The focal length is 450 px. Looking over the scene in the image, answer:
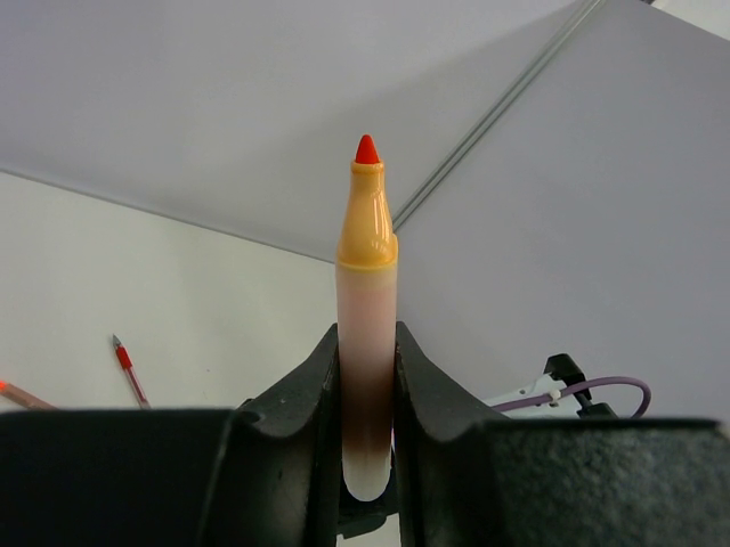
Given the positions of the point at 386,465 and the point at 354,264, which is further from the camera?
the point at 386,465

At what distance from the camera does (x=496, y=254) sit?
106.3cm

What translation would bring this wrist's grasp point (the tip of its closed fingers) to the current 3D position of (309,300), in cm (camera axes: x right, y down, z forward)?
(-13.3, 3.5, 83.5)

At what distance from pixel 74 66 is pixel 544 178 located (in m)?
0.910

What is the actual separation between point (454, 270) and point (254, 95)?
0.617 meters

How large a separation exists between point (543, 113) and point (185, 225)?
835mm

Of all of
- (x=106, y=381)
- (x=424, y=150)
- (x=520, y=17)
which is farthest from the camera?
(x=424, y=150)

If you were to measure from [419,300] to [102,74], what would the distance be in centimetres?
82.3

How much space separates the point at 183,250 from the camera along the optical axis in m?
0.814

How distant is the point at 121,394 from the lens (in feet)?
1.731

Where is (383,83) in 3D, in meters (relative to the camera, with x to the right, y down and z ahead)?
(0.025, -0.390, 0.905)

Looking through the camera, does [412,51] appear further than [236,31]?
Yes

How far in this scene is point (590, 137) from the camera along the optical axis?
970 millimetres

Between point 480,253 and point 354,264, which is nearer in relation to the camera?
point 354,264

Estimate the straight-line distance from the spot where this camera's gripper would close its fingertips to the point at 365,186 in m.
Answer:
0.069

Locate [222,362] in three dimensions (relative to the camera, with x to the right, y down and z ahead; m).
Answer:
(-0.224, 0.132, 0.674)

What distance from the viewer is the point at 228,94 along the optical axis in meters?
0.768

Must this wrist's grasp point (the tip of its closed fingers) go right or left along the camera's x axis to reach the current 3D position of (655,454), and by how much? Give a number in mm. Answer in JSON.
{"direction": "right", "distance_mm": 23}

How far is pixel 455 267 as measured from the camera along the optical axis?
1126 millimetres

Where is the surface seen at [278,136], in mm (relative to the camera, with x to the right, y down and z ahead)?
(-181, -274, 877)

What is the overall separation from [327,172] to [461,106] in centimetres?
35.4

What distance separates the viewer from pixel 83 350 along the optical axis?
0.536m

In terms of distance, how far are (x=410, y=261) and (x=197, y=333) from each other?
2.159 feet

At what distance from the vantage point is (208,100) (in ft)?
2.488

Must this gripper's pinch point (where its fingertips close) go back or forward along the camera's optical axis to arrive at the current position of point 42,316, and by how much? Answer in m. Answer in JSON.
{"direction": "forward", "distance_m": 0.384}

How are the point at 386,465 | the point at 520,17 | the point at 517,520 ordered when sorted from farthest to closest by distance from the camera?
the point at 520,17 → the point at 386,465 → the point at 517,520

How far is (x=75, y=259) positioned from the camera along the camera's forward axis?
0.630m
